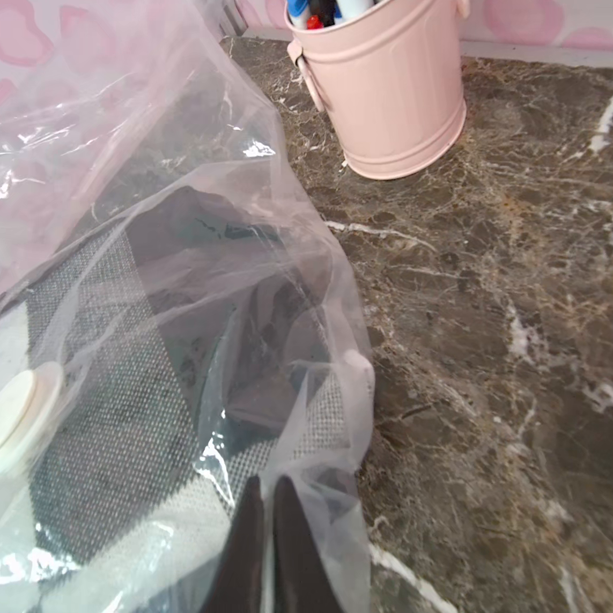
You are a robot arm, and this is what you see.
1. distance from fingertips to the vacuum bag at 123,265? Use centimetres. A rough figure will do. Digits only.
14
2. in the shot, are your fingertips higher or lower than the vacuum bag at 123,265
lower
